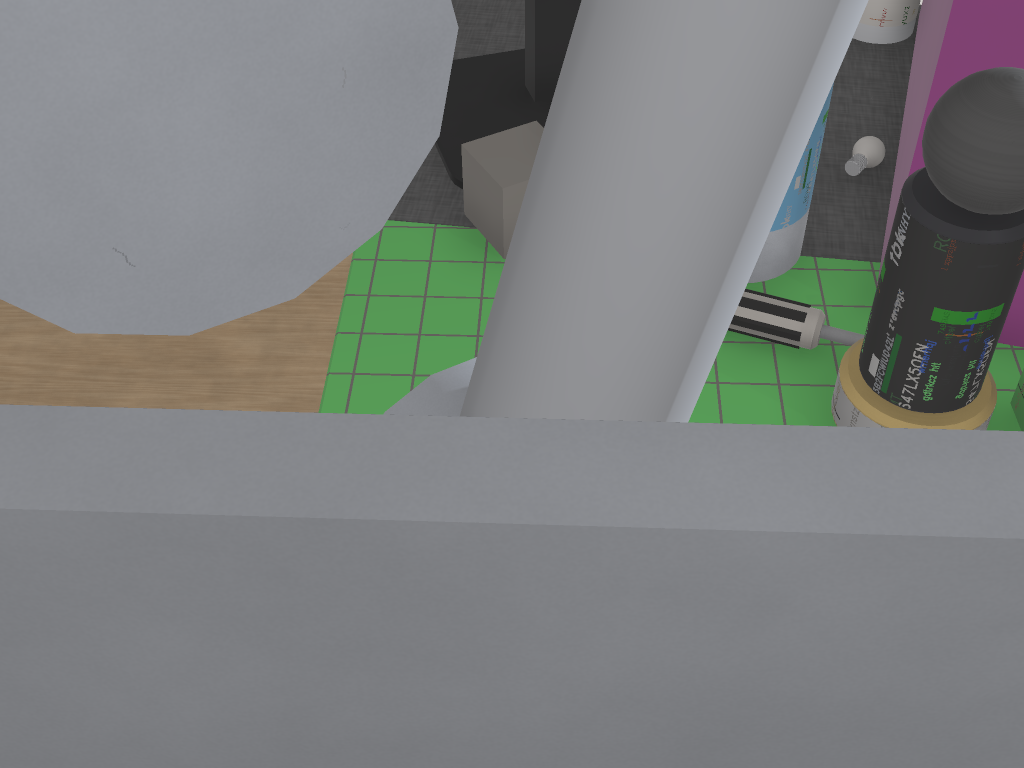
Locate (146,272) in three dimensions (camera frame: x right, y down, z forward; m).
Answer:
(-0.069, -0.021, 0.237)

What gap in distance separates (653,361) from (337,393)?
368 mm

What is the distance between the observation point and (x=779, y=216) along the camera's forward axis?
0.77 meters

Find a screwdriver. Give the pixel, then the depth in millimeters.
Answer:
[785,322], 744 millimeters

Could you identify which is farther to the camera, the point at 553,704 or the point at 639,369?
the point at 639,369

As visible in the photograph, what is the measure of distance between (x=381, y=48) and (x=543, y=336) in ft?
0.59

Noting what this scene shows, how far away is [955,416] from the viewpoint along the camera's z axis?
2.194 ft

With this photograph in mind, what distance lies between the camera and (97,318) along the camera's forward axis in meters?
0.24

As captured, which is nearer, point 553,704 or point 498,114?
point 553,704

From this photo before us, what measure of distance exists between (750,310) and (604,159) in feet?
1.32

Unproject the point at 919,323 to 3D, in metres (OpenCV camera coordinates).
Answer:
(0.204, -0.030, 0.628)

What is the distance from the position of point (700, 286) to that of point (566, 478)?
0.22 meters

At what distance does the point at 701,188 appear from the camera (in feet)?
1.19

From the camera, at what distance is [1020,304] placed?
73.6 centimetres

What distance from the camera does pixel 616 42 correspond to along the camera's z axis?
1.155 ft

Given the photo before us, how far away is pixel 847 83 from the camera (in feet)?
3.19

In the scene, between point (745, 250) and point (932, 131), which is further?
point (932, 131)

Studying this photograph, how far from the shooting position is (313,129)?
0.24m

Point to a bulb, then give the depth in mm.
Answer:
(865, 155), 873 mm
